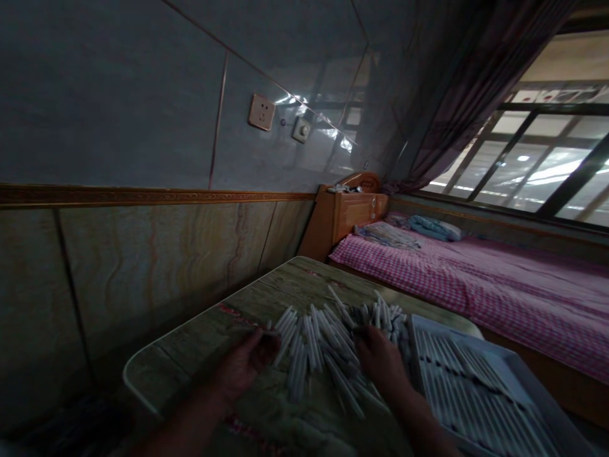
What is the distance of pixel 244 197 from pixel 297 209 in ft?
1.28

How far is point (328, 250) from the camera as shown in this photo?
1.14 meters

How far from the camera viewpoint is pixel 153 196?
0.44 m

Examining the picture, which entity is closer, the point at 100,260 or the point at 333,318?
the point at 100,260

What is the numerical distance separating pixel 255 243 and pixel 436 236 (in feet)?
5.85

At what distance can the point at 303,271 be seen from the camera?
30.40 inches

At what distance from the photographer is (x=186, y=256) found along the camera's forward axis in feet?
1.96

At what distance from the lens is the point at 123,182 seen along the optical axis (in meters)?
0.38

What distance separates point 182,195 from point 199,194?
0.141 feet

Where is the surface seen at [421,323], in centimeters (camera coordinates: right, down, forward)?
(33.0, 35.6, 58.5)

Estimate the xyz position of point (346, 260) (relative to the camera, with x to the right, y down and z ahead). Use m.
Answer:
(0.211, 0.216, 1.031)

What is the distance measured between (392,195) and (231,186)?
2.27 meters

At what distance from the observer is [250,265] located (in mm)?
912

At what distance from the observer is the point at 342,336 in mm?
475

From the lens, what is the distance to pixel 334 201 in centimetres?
104.2

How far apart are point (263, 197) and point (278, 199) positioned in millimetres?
102

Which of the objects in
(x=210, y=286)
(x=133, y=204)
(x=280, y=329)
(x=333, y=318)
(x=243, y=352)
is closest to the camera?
(x=243, y=352)

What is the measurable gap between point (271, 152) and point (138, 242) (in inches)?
20.32

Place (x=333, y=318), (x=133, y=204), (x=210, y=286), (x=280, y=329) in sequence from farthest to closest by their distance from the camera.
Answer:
(x=210, y=286) → (x=333, y=318) → (x=280, y=329) → (x=133, y=204)

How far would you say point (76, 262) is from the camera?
0.39 m

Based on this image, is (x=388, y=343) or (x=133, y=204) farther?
(x=133, y=204)

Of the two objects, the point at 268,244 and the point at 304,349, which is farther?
the point at 268,244

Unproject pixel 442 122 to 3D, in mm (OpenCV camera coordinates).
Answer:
(1395, -1424, 2045)
